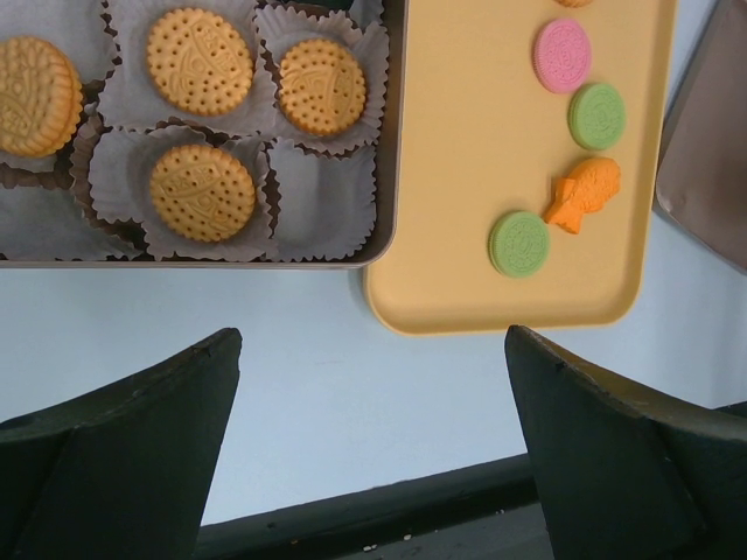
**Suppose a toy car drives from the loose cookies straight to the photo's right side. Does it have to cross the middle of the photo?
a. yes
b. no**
b

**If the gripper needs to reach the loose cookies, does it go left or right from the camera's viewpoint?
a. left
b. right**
b

